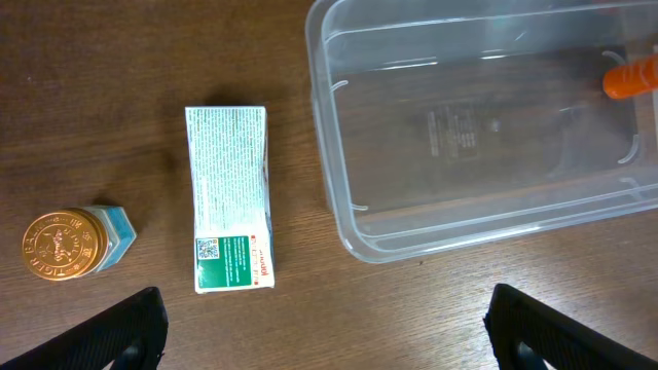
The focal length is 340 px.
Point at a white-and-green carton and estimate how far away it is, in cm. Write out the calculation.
Location: (227, 128)
Endpoints: (225, 107), (235, 289)
Apparent size = sqrt((235 - 225)**2 + (289 - 107)**2) = 182 px
Actual size ~ 11.7 cm
Depth = focal length * actual size / apparent size = 340 * 11.7 / 182 = 21.9 cm
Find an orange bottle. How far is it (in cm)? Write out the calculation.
Location: (631, 80)
Endpoints: (628, 65), (637, 93)
Apparent size = sqrt((637 - 628)**2 + (93 - 65)**2) = 29 px
Actual size ~ 2.5 cm
Depth = focal length * actual size / apparent size = 340 * 2.5 / 29 = 29.3 cm
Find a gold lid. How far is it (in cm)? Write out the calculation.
Location: (65, 239)
Endpoints: (57, 212), (73, 277)
Apparent size = sqrt((73 - 57)**2 + (277 - 212)**2) = 67 px
Actual size ~ 3.6 cm
Depth = focal length * actual size / apparent size = 340 * 3.6 / 67 = 18.3 cm
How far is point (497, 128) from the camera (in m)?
0.279
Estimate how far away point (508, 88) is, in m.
0.281
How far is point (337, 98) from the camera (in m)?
0.258
